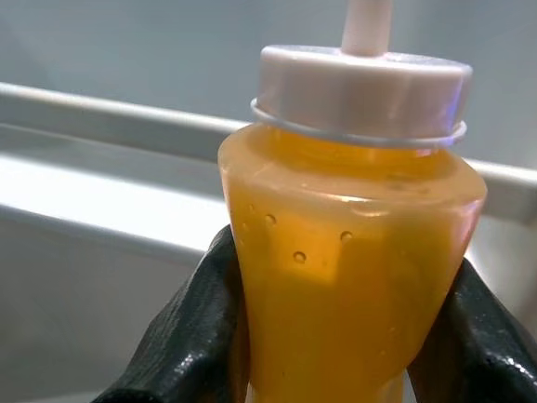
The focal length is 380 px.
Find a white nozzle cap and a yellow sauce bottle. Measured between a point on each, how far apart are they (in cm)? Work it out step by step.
White nozzle cap: pixel (356, 93), depth ≈ 5.5 cm
Yellow sauce bottle: pixel (344, 185), depth ≈ 5.6 cm
Offset in the image plane ≈ 1.4 cm
Depth offset = 5.6 - 5.5 = 0.1 cm
Total distance = √(offset in the image plane² + depth offset²) = √(1.4² + 0.1²) = 1.4 cm
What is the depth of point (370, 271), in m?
0.057
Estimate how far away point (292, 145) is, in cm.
6.3
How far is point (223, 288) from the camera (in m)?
0.063
